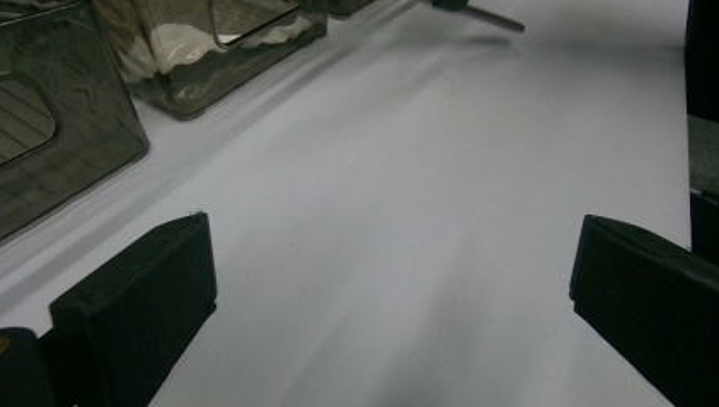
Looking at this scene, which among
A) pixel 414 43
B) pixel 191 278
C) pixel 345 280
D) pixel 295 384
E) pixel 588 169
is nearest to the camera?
pixel 191 278

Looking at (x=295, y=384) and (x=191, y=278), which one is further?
(x=295, y=384)

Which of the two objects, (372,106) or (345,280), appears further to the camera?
(372,106)

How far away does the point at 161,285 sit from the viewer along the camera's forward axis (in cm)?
6.7

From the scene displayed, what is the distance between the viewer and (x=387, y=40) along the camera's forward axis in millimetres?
304

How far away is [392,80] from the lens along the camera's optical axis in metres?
0.265

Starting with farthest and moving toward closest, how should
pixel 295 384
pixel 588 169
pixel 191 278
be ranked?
pixel 588 169 → pixel 295 384 → pixel 191 278

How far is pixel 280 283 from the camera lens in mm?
156

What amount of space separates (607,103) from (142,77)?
30.8 centimetres

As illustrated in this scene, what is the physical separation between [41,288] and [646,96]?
1.268ft

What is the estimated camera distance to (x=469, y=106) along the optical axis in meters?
0.251

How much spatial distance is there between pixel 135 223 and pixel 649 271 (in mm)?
187

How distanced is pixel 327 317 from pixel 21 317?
4.54 inches

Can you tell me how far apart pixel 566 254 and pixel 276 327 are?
5.45 inches

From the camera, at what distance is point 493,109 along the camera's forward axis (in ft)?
0.825

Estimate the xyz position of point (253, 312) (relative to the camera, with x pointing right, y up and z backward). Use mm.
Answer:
(-43, -43, -147)

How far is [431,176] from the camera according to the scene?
8.07 inches

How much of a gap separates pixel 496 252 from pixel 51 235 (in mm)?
202

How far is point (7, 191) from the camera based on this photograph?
150mm

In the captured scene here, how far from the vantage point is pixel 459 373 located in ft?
0.454

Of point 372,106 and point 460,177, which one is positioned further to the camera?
point 372,106

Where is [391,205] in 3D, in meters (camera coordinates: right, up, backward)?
(0.016, -0.001, -0.189)

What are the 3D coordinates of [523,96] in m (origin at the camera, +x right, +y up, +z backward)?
(0.118, 0.077, -0.265)
